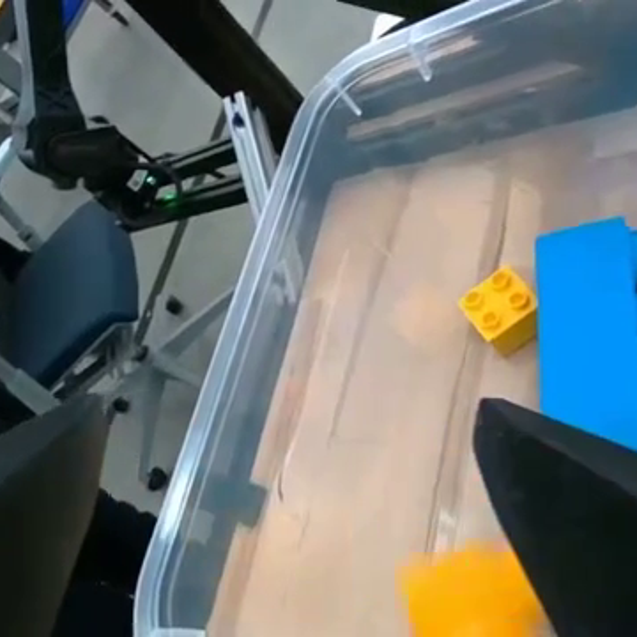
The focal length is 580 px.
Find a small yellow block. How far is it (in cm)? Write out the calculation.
Position in the image: (499, 305)
Edge pixels: (482, 279), (529, 343)
Apparent size = √((529 - 482)² + (343 - 279)²) = 79 px
Actual size ≈ 4.0 cm
Distance = focal length × actual size / apparent size = 580 × 4.0 / 79 = 29.4 cm
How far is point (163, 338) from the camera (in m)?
1.989
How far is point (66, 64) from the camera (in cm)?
56.4
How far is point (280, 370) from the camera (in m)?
0.406
